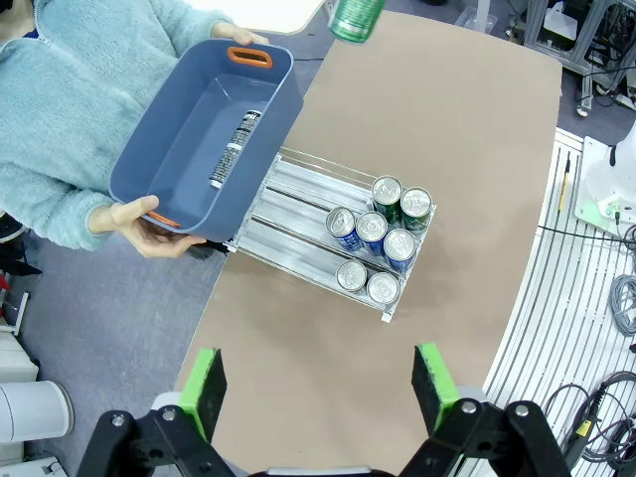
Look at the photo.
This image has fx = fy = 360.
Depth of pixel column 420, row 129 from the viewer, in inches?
29.1 inches
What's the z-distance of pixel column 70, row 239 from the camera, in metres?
0.555 metres
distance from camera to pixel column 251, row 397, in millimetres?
696 millimetres
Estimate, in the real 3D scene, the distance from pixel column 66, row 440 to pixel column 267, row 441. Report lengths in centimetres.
216.7 centimetres
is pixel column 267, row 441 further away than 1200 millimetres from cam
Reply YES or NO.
NO
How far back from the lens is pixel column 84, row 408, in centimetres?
175.8 centimetres
